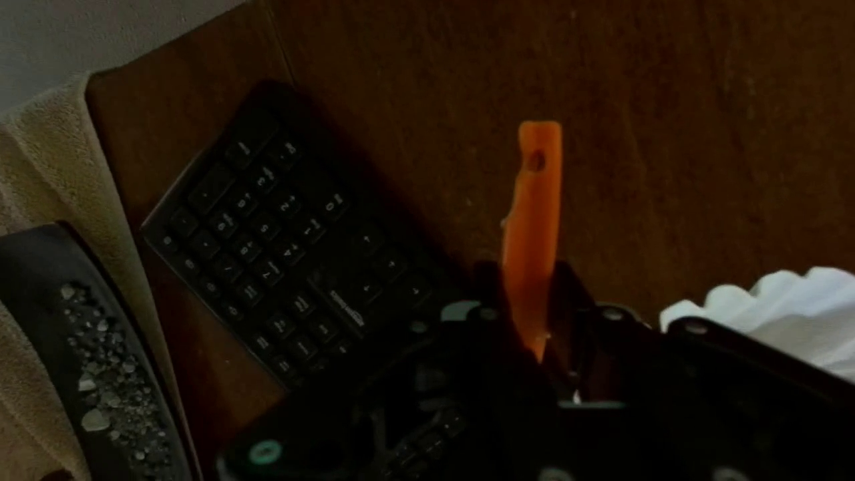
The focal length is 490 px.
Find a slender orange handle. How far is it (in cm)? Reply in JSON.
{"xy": [530, 246], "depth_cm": 15.8}
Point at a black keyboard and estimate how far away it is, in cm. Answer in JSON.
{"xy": [310, 266], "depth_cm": 28.1}
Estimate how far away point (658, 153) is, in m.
0.234
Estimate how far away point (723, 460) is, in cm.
7.2
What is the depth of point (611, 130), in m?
0.237
